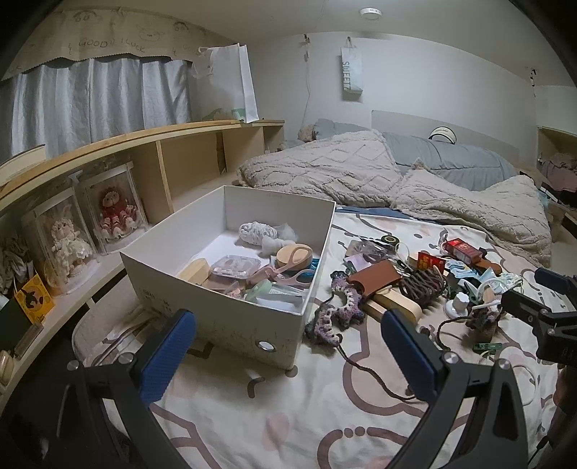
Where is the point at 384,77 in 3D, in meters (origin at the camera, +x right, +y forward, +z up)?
(0.586, 0.928, 1.011)

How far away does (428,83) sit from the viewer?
0.839m

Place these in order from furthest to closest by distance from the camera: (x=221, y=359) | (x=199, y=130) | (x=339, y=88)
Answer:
(x=339, y=88)
(x=199, y=130)
(x=221, y=359)

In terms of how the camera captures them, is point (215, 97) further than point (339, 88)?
No

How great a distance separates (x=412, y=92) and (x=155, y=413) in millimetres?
1623

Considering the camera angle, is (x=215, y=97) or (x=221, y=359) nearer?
(x=221, y=359)

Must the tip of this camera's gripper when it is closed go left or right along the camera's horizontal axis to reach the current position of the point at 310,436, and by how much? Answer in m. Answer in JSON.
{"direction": "right", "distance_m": 0.025}

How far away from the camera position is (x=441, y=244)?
458 millimetres

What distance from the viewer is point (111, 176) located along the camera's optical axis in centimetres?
39.4

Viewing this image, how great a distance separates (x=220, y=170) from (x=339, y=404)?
1207 millimetres

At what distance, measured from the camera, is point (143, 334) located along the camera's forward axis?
257mm

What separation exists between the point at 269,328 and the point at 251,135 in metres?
1.077

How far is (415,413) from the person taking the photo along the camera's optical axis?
0.170 metres

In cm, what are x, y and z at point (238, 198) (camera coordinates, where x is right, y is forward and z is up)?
(-10.8, 49.3, 11.3)

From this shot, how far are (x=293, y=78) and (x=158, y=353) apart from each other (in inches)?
59.71

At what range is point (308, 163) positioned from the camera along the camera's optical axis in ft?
2.467

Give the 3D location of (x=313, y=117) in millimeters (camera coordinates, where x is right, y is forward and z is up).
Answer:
(172, 1210, 818)

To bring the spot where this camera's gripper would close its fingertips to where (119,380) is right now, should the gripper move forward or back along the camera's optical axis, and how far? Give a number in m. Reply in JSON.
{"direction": "back", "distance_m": 0.080}

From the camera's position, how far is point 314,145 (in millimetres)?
853

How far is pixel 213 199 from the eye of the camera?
0.457 metres

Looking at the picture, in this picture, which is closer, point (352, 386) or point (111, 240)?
point (352, 386)

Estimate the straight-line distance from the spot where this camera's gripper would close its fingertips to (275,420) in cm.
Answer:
16.2

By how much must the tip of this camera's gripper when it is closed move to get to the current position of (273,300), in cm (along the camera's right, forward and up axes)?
(-1.8, 17.3, -3.9)

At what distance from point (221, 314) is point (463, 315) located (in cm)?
38.0

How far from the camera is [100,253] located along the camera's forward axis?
439mm

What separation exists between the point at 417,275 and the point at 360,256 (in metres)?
0.135

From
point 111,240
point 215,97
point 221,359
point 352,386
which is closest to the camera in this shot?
point 352,386
